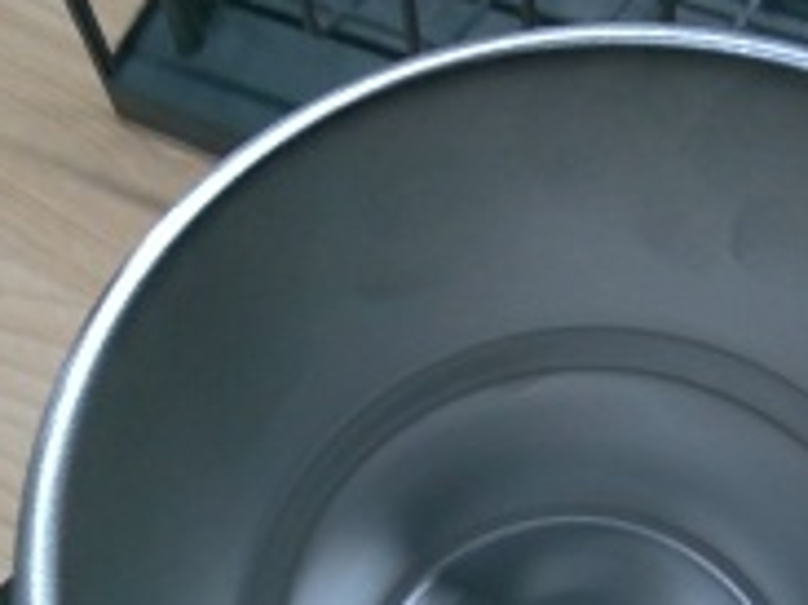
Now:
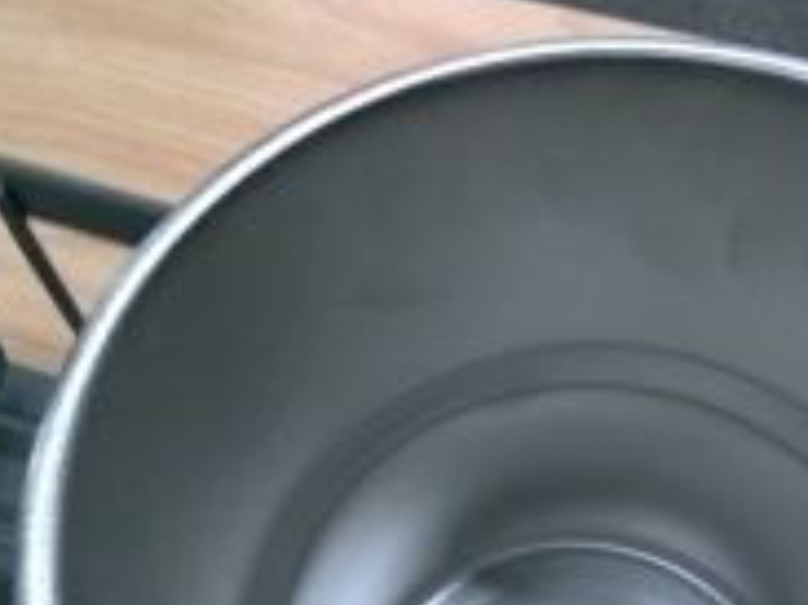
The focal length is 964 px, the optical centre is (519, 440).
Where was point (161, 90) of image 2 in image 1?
out of view
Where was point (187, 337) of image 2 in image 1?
on the gripper
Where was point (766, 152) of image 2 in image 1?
moved
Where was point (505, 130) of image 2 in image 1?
moved
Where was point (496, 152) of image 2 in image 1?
moved
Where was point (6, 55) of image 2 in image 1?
out of view
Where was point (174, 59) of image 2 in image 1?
out of view
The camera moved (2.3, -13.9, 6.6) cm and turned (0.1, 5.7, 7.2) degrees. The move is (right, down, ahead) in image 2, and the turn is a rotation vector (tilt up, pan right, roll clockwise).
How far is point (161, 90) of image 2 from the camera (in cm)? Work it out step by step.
Match in image 1: out of view, so can't triangulate
Depth by eye ~ 29.1 cm
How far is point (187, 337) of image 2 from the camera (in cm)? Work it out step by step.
Match in image 1: it moves with the camera, so can't triangulate
Depth by eye ~ 6.6 cm
